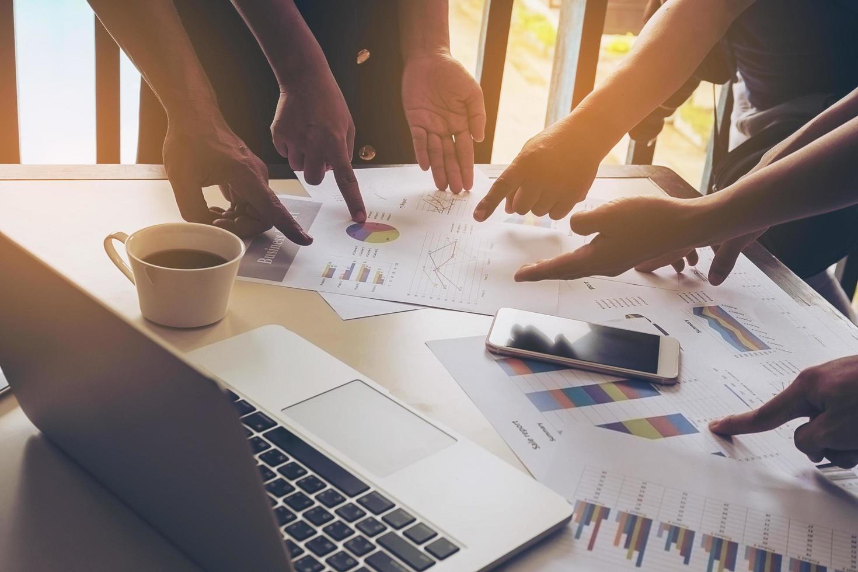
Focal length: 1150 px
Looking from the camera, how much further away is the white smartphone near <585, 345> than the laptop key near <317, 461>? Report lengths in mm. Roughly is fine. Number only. 170
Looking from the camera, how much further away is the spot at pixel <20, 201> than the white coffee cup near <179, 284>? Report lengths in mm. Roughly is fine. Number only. 176
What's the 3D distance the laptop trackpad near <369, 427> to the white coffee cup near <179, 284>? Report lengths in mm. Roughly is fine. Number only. 181
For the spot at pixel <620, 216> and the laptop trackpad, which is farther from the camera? spot at pixel <620, 216>
